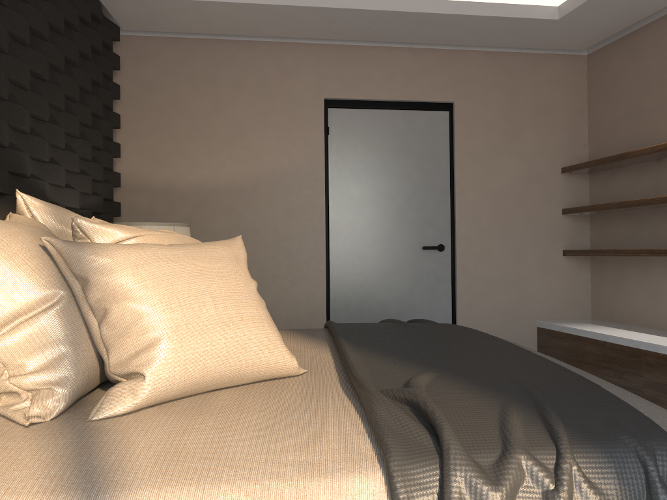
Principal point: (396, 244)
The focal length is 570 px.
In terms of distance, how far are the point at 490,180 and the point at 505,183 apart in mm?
128

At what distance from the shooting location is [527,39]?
4242 mm

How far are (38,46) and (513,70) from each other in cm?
320

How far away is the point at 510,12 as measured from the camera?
3835mm

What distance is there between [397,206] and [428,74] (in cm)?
104

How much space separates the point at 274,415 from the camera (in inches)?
45.9

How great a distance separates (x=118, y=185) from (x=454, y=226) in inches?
94.8

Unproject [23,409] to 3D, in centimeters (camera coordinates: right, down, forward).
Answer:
(-74, 33, 113)

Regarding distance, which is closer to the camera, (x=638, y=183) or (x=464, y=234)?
(x=638, y=183)

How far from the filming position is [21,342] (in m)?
1.18

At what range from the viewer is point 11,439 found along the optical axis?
104 cm

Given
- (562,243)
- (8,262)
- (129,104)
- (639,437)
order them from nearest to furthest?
1. (639,437)
2. (8,262)
3. (129,104)
4. (562,243)

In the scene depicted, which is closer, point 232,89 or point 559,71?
point 232,89

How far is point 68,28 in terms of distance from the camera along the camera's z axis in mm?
3137

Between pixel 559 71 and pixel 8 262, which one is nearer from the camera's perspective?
pixel 8 262

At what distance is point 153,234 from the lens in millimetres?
1614

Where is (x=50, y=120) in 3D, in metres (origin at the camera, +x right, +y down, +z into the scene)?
(-1.74, -0.62, 2.88)

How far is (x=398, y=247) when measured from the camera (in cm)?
440

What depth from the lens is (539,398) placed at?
1.22 m

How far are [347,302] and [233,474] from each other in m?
3.37

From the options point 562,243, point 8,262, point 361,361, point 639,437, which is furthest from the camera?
point 562,243

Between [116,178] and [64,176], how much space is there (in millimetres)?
861

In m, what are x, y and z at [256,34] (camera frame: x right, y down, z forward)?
(-1.00, -1.50, 4.08)
